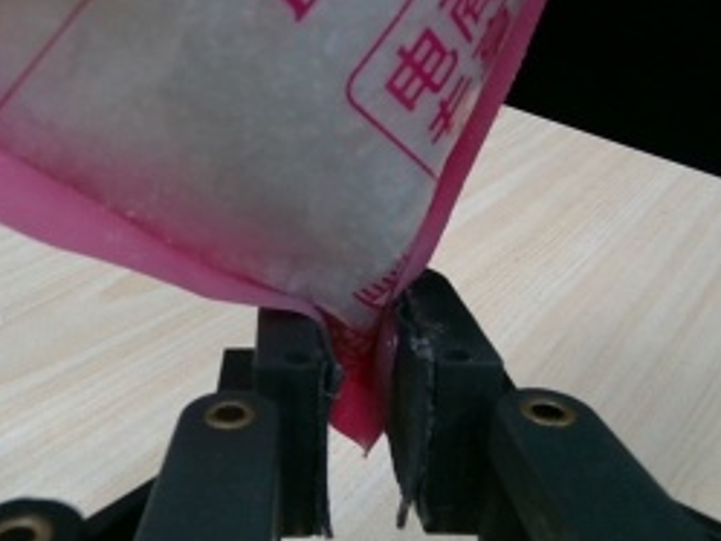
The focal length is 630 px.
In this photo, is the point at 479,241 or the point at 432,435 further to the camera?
the point at 479,241

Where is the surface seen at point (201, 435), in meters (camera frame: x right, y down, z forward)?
(-0.017, 0.018, 0.066)

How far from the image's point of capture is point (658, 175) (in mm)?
324

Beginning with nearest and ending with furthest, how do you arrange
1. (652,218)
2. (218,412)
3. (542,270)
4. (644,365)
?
(218,412) < (644,365) < (542,270) < (652,218)

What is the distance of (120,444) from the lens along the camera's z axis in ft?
0.55

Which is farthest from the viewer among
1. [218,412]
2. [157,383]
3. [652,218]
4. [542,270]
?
[652,218]

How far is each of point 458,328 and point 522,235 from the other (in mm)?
192

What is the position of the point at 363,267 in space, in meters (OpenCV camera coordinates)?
(0.000, 0.000, 0.086)

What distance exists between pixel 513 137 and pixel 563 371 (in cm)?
17.1

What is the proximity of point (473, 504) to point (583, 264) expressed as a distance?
0.19 meters

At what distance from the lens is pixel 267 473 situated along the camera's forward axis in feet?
0.20

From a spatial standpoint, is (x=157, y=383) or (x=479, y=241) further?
(x=479, y=241)

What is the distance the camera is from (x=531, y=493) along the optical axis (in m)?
0.06

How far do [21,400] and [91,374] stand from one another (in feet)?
0.07

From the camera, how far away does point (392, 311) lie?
0.302 feet

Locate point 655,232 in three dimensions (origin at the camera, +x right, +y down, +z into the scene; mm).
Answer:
(124, -16, 279)

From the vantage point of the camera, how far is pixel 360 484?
0.17 metres

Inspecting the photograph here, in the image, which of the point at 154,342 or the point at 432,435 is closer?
the point at 432,435

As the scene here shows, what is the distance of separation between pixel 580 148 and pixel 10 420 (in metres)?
0.29

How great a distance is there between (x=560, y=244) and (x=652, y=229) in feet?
0.15

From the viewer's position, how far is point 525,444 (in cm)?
6.7

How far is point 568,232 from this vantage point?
0.896ft

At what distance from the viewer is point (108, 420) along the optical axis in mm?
173
